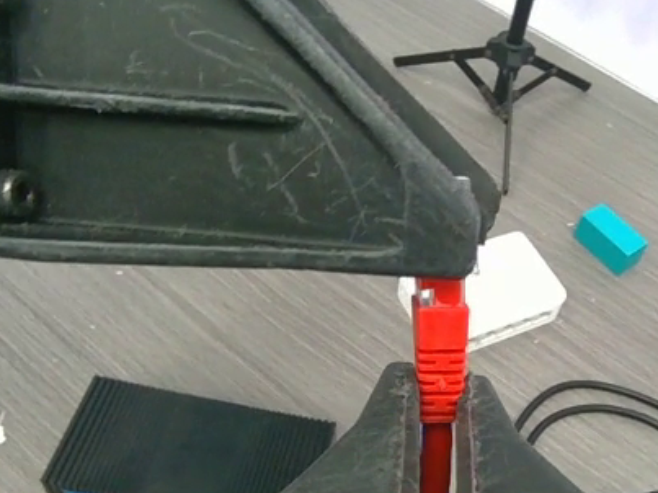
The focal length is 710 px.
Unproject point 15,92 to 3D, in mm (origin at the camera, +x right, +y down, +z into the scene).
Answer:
(-45, -22, 115)

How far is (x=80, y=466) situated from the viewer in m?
0.387

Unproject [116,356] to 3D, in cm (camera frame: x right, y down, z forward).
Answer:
(-12.8, 6.9, 46.1)

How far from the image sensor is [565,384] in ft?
1.460

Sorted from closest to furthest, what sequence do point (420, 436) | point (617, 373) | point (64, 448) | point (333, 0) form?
point (420, 436)
point (64, 448)
point (617, 373)
point (333, 0)

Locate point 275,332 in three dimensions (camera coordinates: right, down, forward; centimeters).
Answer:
(-3.3, 5.7, 47.4)

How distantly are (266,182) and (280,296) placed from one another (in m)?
0.381

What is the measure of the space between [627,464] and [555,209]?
0.734 ft

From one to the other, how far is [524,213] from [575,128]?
13.0 cm

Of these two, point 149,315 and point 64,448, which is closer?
point 64,448

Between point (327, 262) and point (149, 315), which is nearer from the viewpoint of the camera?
point (327, 262)

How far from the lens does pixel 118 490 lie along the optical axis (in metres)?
0.377

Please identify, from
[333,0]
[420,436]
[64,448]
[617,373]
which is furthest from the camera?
[333,0]

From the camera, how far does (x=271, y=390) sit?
1.459 ft

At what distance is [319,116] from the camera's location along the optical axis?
0.373ft

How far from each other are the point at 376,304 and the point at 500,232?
122 mm

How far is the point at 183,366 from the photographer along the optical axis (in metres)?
0.457

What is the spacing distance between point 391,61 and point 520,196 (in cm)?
20.0

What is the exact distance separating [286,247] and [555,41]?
692 millimetres

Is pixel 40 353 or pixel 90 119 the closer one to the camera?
pixel 90 119

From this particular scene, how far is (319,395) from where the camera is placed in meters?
0.442

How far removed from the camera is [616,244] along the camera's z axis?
1.647ft

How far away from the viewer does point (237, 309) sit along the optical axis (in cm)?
48.7
